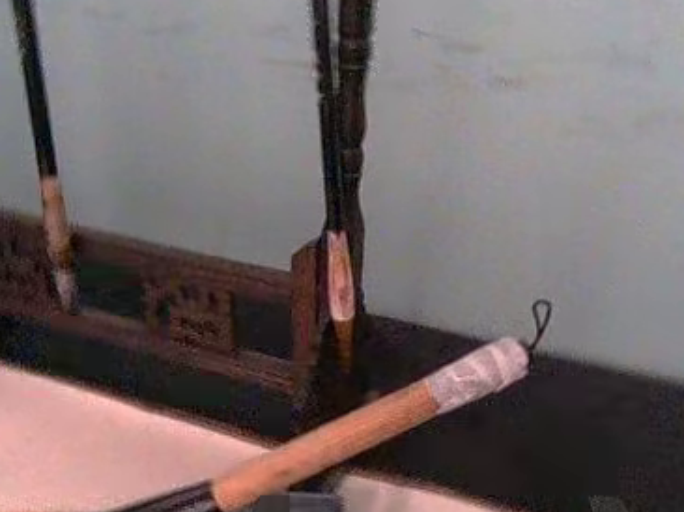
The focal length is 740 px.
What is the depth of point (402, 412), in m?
0.24
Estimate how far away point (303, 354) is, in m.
0.31
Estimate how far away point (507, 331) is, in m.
0.48
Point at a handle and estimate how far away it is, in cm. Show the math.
Pixel: (494, 365)
Edges: (218, 502), (525, 351)
Apparent size = sqrt((525 - 218)**2 + (502 - 351)**2) = 342 px
Real size ~ 11.6 cm
Distance from the camera = focal length * real size / apparent size = 740 * 11.6 / 342 = 25.1 cm
